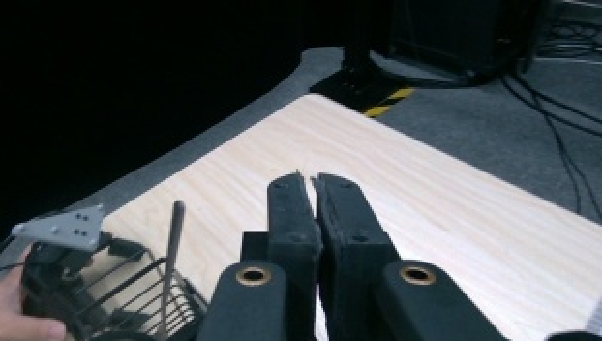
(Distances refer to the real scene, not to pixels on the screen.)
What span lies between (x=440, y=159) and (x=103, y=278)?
46.3 cm

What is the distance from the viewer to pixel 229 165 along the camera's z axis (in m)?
0.621

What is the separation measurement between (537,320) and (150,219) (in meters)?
0.457

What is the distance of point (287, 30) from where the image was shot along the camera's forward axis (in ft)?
5.269

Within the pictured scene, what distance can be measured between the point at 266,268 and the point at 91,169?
1.300 metres

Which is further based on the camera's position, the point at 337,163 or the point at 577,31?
the point at 577,31

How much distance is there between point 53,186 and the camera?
1144 mm

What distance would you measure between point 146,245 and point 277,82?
1264 mm

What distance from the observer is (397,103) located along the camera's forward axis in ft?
5.762

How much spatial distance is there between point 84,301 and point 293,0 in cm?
139.6

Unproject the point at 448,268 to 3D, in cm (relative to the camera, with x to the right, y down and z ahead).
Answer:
(15.8, 10.6, 46.4)

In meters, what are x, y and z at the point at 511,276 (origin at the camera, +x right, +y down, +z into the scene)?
(0.220, 0.111, 0.453)

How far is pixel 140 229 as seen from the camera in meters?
0.542

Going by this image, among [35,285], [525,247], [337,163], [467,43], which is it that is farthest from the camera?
[467,43]

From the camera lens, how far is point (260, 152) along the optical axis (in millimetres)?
638

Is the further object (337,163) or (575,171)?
(575,171)

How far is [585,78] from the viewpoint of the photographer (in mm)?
1769

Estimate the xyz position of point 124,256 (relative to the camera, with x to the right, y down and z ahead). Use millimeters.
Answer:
(-212, 103, 490)

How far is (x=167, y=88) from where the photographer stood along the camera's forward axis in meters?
1.290

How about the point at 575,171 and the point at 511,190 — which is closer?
the point at 511,190

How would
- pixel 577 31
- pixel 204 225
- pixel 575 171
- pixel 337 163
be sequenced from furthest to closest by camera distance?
pixel 577 31 > pixel 575 171 > pixel 337 163 > pixel 204 225

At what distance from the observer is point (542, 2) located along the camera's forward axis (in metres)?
1.565
